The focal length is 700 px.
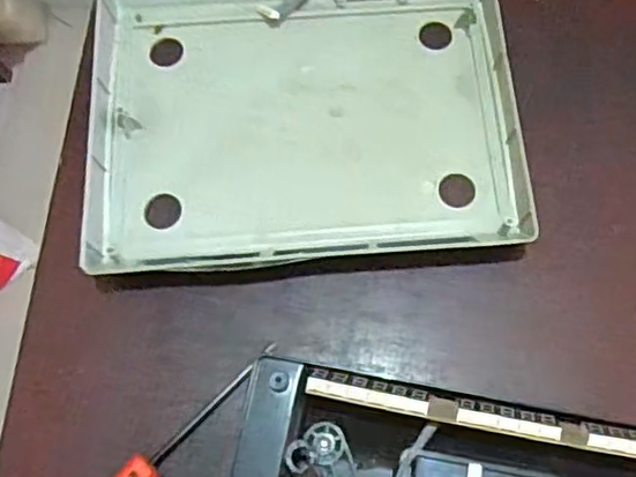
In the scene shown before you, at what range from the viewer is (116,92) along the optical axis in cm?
60.1

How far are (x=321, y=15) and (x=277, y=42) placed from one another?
0.156 ft

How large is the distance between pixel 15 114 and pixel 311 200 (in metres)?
1.220

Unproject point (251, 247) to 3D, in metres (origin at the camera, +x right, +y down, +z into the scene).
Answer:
(-0.051, 0.007, 0.549)

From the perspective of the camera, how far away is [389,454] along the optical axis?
1.610 feet

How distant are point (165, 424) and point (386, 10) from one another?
0.395 m

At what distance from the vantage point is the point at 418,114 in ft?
1.945

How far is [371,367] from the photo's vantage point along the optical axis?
52.8cm

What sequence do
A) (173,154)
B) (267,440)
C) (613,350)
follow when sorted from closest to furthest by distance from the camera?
(267,440) < (613,350) < (173,154)

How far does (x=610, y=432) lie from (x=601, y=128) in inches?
11.28

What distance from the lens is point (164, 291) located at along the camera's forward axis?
551mm

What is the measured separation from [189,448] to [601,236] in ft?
1.203

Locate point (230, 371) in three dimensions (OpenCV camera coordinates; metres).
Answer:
(-0.065, 0.099, 0.534)

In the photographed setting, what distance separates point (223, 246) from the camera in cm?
55.5

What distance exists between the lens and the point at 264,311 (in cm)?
54.1

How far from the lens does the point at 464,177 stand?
568mm

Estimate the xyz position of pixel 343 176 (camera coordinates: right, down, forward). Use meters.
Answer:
(0.022, -0.053, 0.583)

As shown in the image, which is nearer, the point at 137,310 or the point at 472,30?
the point at 137,310

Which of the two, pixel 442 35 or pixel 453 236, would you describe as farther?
pixel 442 35

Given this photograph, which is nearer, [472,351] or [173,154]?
[472,351]

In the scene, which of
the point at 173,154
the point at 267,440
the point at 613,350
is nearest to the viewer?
the point at 267,440

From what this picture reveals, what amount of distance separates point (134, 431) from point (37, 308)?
0.402 ft

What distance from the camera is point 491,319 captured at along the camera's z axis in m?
0.524
